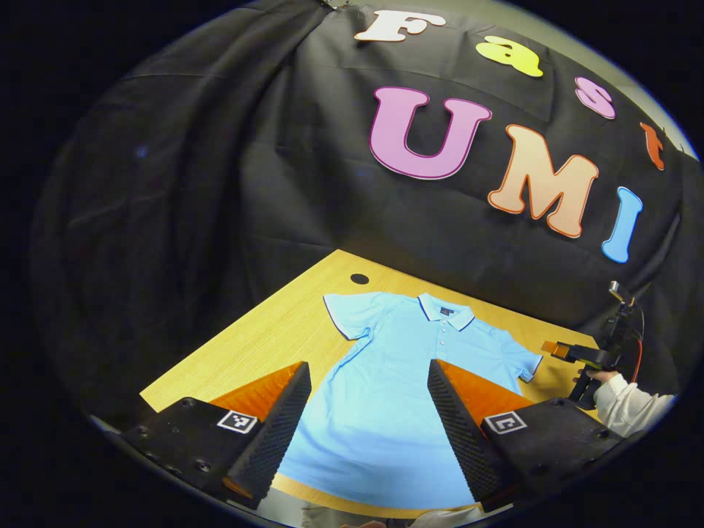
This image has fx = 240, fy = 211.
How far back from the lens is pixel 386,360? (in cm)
39.5
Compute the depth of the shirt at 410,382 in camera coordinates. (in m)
0.352
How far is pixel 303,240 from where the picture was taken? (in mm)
761
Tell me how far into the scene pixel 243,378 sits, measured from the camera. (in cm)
30.4
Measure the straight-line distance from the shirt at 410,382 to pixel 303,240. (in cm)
58.3
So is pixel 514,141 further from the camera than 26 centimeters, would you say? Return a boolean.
true
